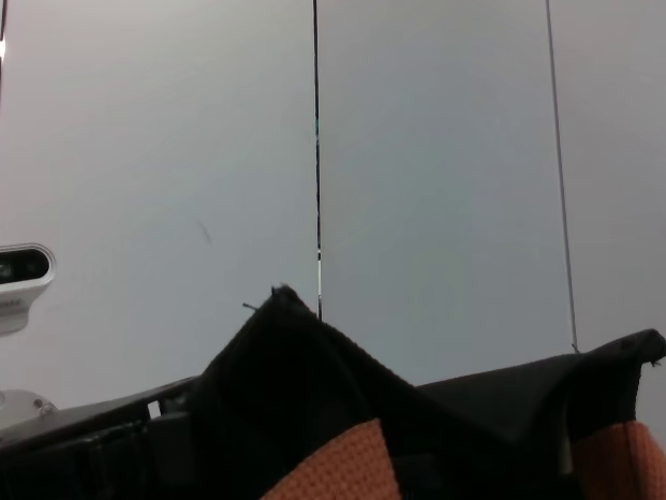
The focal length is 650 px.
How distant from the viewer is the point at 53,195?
2.259ft

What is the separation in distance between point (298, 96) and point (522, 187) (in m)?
0.31

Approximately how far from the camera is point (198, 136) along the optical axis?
73.7cm

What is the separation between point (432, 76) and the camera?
2.156 feet

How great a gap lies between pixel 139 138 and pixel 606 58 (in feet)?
1.55

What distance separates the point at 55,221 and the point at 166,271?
12.4cm

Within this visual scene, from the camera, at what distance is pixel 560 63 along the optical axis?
556mm

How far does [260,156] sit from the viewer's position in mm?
756

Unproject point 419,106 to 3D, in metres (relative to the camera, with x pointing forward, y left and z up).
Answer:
(0.667, -0.089, 0.147)

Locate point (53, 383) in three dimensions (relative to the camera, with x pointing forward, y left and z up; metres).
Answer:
(0.680, 0.288, -0.138)

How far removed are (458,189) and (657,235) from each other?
19.1 cm

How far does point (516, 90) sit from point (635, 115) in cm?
11.5

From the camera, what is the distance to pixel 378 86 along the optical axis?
2.332 feet

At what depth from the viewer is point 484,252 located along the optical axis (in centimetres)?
60.0

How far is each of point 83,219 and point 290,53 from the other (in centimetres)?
30.3

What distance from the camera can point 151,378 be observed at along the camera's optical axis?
705mm

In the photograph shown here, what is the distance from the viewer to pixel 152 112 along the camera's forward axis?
28.44 inches

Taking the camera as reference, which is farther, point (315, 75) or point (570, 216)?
point (315, 75)

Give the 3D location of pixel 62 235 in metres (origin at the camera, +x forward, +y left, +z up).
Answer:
(0.690, 0.283, 0.015)
